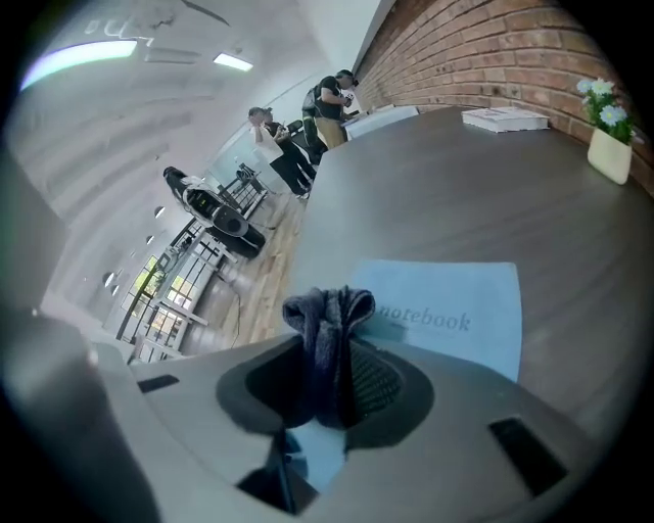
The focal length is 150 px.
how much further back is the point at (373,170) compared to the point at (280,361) 25.2 centimetres
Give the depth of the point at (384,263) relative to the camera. 15.8 centimetres
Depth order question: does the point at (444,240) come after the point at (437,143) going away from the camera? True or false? False
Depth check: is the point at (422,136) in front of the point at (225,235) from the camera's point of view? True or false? True
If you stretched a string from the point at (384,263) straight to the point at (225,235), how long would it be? 275.5 centimetres
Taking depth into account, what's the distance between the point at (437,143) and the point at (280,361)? 49.1 centimetres
